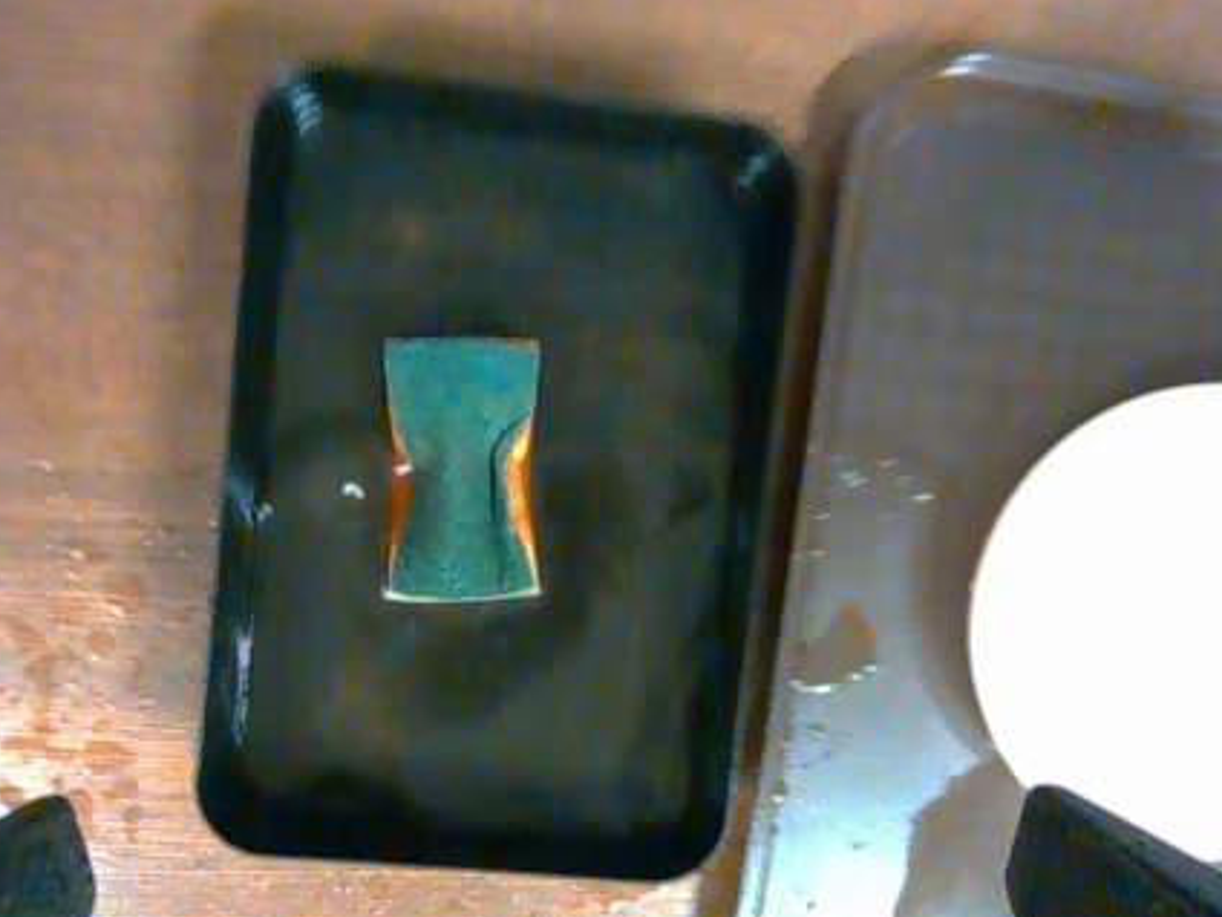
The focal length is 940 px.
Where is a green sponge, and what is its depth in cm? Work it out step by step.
Pixel: (459, 379)
Endpoints: (461, 338), (461, 601)
Apparent size = 601 − 338 = 263 px
True size ≈ 9.3 cm
Distance from the camera = focal length × true size / apparent size = 940 × 9.3 / 263 = 33.2 cm
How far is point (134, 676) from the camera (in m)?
0.355
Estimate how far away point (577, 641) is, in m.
0.368
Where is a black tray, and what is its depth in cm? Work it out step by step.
Pixel: (479, 736)
Endpoints: (464, 864), (530, 97)
Apparent size = √((530 − 464)² + (864 − 97)²) = 770 px
True size ≈ 29.0 cm
Distance from the camera = focal length × true size / apparent size = 940 × 29.0 / 770 = 35.4 cm
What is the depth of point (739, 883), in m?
0.380
